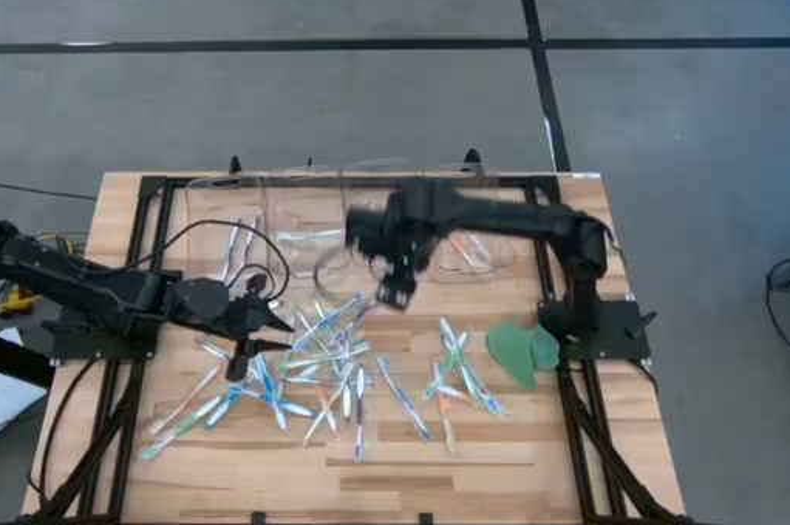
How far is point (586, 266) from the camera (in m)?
0.675
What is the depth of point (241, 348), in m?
0.811
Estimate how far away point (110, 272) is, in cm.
73.6
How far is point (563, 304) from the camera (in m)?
0.905
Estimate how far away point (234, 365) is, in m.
0.777
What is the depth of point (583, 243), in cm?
69.1
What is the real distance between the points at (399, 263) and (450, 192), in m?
0.179
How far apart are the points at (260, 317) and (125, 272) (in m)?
0.213
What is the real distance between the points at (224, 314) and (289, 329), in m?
0.125
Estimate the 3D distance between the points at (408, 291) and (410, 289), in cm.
0.4
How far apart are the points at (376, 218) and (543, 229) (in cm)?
22.4
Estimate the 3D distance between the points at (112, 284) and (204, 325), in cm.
15.0
